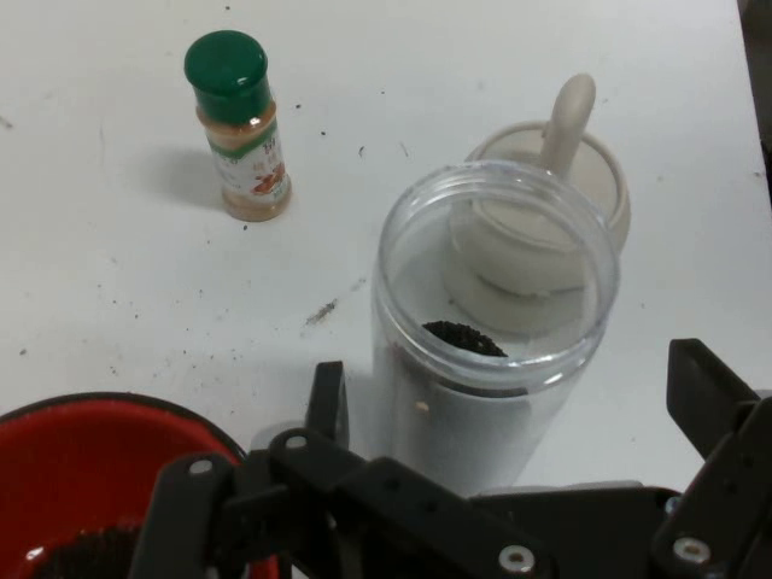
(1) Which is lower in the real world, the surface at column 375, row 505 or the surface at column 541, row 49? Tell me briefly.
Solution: The surface at column 541, row 49 is lower.
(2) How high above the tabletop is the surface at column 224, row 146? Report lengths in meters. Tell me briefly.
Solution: Its height is 0.062m.
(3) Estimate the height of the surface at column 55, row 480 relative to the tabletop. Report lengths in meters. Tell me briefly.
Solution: Its height is 0.032m.
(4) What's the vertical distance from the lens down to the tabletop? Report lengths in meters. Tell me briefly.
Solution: The camera is at 0.335m.
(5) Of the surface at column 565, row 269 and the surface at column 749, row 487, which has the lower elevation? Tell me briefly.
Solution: It's the surface at column 565, row 269.
